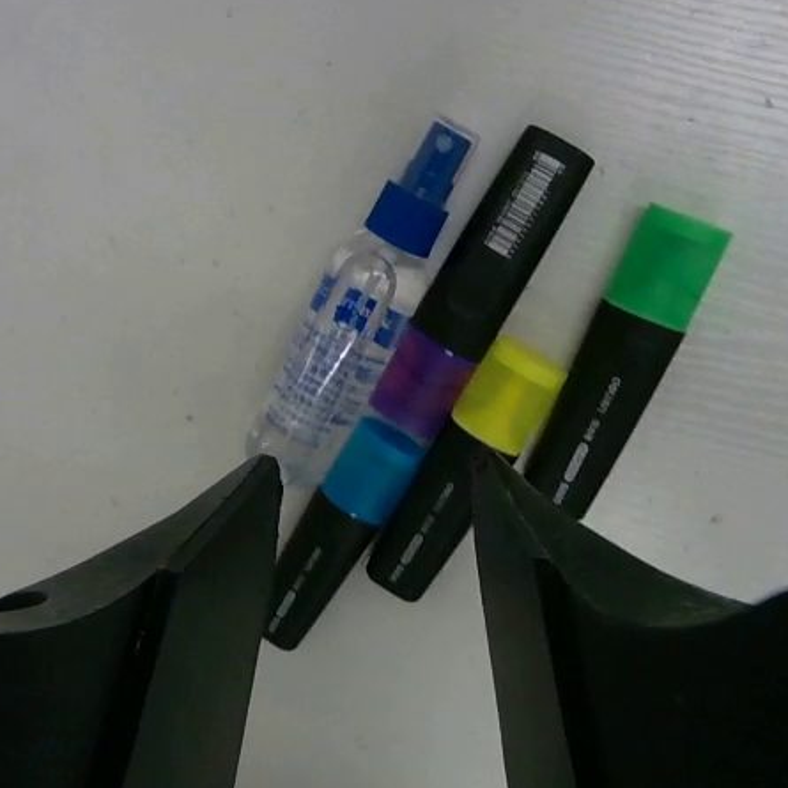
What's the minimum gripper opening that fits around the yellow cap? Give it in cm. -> My estimate is 2.6cm.
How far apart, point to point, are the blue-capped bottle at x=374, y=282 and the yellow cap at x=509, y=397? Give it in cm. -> Around 5.8cm.
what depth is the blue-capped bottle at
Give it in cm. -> That's 23.2cm.
